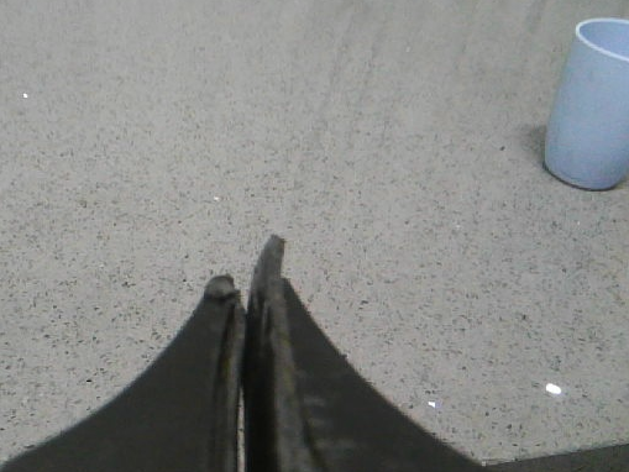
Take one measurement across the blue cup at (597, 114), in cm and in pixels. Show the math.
Physical span ≈ 12.3 cm
Endpoints: (597, 19), (597, 189)
Span in the image = 189 - 19 = 170 px
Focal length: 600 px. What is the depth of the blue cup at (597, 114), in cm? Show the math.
Distance from the camera = focal length * physical span / span in the image = 600 * 12.3 / 170 = 43.4 cm
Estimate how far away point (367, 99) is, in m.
0.56
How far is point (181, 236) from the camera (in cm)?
38.8
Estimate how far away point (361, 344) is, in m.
0.33
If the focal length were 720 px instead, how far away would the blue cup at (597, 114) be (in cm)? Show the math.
Distance from the camera = focal length * physical span / span in the image = 720 * 12.3 / 170 = 52.1 cm
